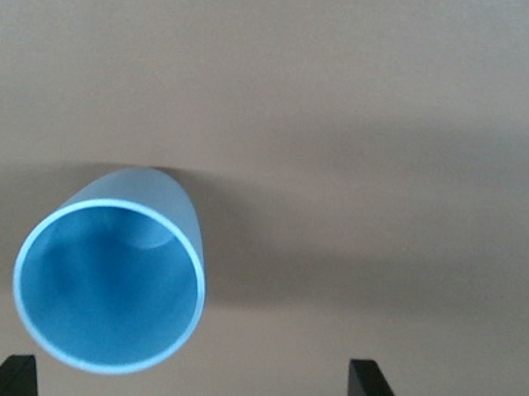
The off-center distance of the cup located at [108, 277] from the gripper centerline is 5.6 centimetres left.
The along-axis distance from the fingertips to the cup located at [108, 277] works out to 12.7 centimetres.
